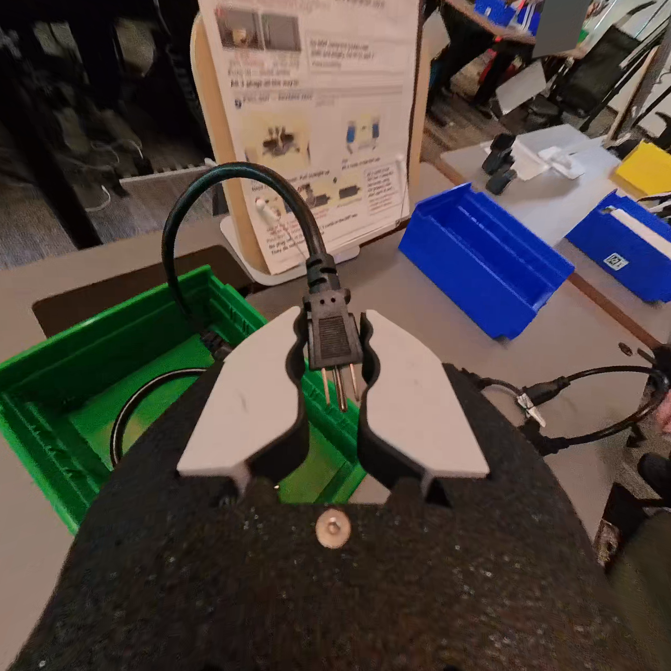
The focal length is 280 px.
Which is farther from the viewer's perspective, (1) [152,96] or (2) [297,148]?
(1) [152,96]

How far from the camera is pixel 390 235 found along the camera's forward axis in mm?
617

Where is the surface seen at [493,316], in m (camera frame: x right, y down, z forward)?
(0.287, -0.034, 0.512)

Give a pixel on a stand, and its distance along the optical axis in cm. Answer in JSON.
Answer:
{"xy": [312, 127], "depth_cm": 31.0}

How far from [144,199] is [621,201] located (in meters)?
1.888

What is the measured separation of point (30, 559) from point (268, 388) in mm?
350

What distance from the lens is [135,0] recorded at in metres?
0.986

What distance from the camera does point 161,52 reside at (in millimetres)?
1430

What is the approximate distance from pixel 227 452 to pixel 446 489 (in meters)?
0.049

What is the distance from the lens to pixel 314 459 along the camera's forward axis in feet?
1.142

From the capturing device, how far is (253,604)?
0.134 feet

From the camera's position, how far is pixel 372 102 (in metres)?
0.350

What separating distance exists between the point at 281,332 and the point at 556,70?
5362mm

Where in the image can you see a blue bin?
[483,261]

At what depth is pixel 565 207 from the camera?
35.74 inches

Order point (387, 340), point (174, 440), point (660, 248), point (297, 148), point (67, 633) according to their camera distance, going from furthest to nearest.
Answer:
point (660, 248) → point (297, 148) → point (387, 340) → point (174, 440) → point (67, 633)

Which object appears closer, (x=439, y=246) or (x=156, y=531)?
(x=156, y=531)

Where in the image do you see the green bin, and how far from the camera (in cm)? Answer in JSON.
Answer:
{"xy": [72, 399], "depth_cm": 29.6}

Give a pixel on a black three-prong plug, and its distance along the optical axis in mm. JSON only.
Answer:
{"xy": [334, 339], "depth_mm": 125}

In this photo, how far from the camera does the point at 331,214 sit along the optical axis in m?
0.375

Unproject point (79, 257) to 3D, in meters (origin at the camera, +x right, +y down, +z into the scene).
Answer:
(-0.361, -0.110, 0.397)
